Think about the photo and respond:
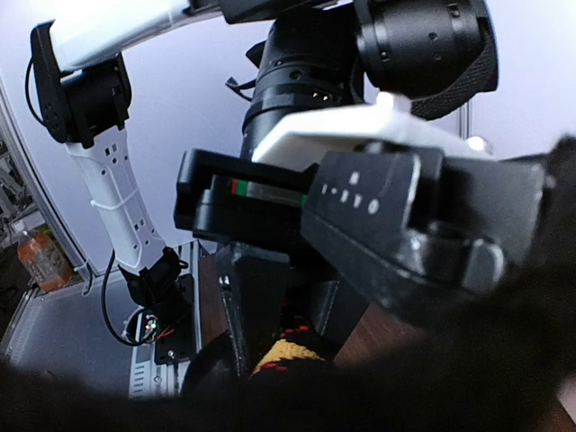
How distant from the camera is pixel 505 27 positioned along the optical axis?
0.452m

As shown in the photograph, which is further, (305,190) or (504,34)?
(504,34)

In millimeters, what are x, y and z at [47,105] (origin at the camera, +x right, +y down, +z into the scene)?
(-242, -107, 220)

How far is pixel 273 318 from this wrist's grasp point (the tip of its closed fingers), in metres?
0.022

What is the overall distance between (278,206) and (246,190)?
0.039 feet

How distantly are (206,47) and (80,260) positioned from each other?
54.4cm

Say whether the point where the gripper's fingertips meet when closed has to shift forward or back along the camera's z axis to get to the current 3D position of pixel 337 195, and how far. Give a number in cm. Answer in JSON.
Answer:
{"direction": "back", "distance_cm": 3.3}

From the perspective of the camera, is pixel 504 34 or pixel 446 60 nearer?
pixel 446 60

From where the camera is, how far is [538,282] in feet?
0.108

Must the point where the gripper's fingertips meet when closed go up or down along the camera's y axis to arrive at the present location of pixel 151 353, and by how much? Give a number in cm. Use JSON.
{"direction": "down", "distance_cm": 17.0}

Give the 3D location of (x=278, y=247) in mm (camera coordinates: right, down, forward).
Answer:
(-4, 11, 99)

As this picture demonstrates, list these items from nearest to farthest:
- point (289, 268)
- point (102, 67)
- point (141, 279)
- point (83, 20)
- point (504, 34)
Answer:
point (289, 268), point (83, 20), point (102, 67), point (141, 279), point (504, 34)

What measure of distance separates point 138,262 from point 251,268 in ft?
1.101

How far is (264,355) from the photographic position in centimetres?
10.2

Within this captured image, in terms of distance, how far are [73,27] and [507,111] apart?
0.766 meters

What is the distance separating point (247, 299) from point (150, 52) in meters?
0.537

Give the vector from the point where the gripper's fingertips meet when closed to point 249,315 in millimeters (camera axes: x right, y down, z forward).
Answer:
(-16, -21, 6)

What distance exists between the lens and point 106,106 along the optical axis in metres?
0.265

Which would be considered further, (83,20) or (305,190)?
(83,20)

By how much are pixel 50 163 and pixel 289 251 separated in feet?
2.079

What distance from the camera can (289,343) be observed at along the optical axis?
0.332 feet

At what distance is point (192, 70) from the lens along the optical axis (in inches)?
19.52

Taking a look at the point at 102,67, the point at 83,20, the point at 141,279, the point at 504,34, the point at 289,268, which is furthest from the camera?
the point at 504,34

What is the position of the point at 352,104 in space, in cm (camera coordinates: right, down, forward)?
(2.8, -5.0, 13.3)

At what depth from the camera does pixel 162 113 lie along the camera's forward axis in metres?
0.521

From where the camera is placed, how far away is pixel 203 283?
1.814 ft

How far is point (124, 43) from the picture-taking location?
174 millimetres
